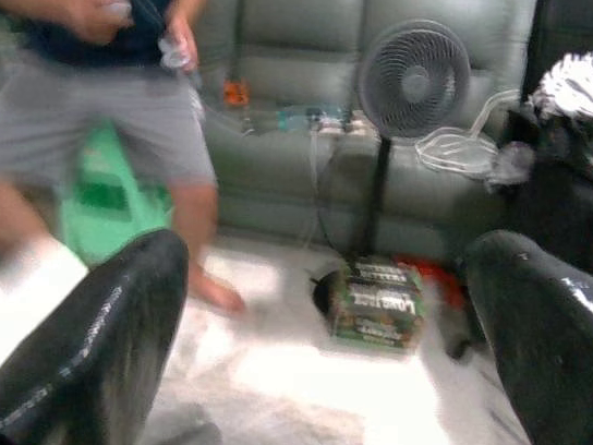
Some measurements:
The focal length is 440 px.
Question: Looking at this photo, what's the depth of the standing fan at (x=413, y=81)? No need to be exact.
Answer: 100 centimetres.

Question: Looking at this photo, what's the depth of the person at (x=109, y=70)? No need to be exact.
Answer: 100 centimetres.

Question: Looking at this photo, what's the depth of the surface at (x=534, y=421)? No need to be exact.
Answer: 8 centimetres.

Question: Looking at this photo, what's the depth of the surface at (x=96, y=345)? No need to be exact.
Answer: 6 centimetres.

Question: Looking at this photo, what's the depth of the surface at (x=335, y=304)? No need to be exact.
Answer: 120 centimetres.

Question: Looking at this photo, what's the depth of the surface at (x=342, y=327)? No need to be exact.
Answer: 118 centimetres.

